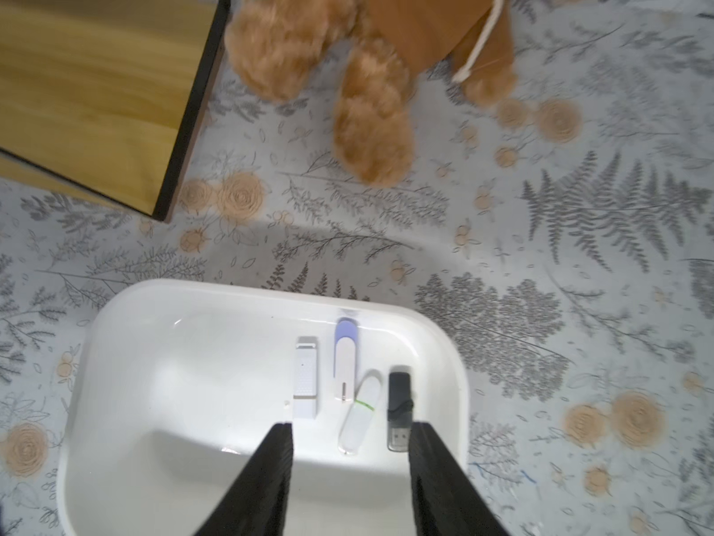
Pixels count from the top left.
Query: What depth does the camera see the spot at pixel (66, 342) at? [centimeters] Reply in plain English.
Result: The estimated depth of the spot at pixel (66, 342) from the camera is 25.5 centimeters.
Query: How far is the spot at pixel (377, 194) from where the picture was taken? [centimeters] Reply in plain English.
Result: The distance between the lens and the spot at pixel (377, 194) is 26.7 centimeters.
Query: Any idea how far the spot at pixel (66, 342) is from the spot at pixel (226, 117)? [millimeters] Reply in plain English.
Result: Measured in 3D, the distance from the spot at pixel (66, 342) to the spot at pixel (226, 117) is 233 millimeters.
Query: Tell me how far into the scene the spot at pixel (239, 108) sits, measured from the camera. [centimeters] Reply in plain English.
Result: The depth of the spot at pixel (239, 108) is 27.9 centimeters.
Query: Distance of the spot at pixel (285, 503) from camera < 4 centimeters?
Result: No
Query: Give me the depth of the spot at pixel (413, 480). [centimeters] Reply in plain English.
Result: From where the picture was taken, the spot at pixel (413, 480) is about 9.2 centimeters away.
